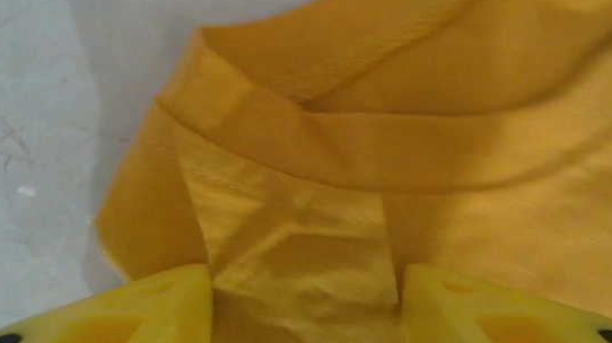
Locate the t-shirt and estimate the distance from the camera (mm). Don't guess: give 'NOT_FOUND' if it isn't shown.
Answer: 480,187, 110mm
